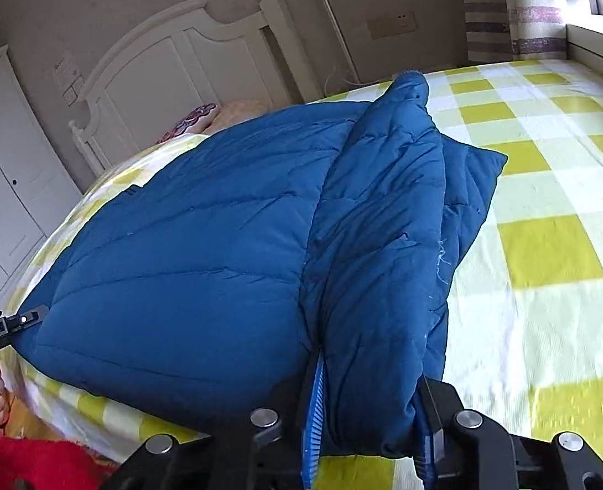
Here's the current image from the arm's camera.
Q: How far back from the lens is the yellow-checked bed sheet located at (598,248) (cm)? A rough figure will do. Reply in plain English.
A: Maybe 14 cm.
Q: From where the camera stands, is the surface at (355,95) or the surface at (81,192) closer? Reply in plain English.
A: The surface at (355,95).
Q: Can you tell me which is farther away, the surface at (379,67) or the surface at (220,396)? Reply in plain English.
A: Looks like the surface at (379,67).
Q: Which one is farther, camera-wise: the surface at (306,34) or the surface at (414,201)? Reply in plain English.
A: the surface at (306,34)
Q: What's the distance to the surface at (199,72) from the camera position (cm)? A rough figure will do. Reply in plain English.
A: 130 cm.
